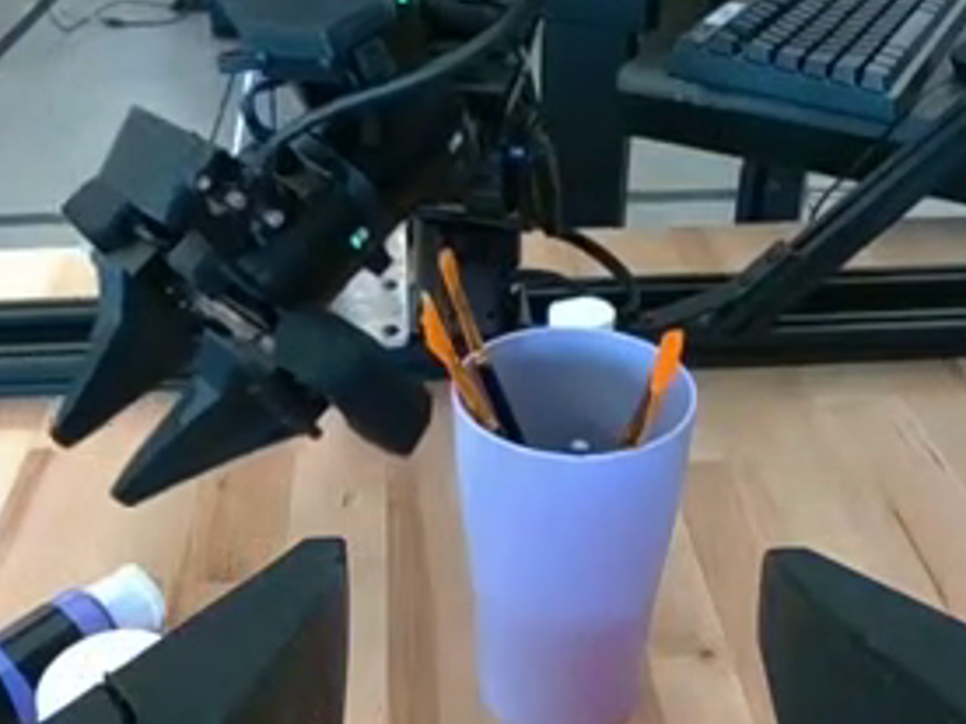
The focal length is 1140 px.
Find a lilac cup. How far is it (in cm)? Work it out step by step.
Position in the image: (565, 508)
Endpoints: (467, 535), (670, 535)
Size in the image = 670 - 467 = 203 px
Actual size: about 6.4 cm
Distance = focal length * actual size / size in the image = 1140 * 6.4 / 203 = 35.9 cm
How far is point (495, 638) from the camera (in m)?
0.389
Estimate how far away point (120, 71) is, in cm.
371.8
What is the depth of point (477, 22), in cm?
43.2
